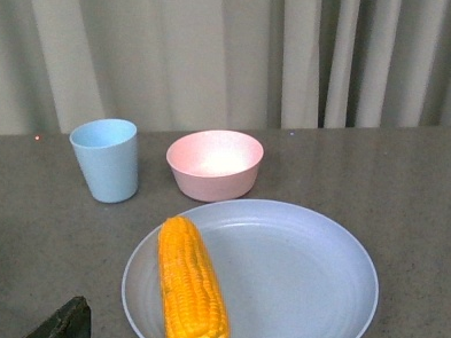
If the wrist turned the camera toward the cup, would it be turning right or left? -> Left
If this photo were mirrored side-to-side, on which side of centre would the cup be: left or right? -> Right
A robot ignoring depth compares the image sizes of the corn and the cup. Would it overestimate or underestimate the true size of the corn relative to the cup? -> Overestimate
Pulled directly away from the camera, would the cup lead the way ahead of the corn? -> Yes
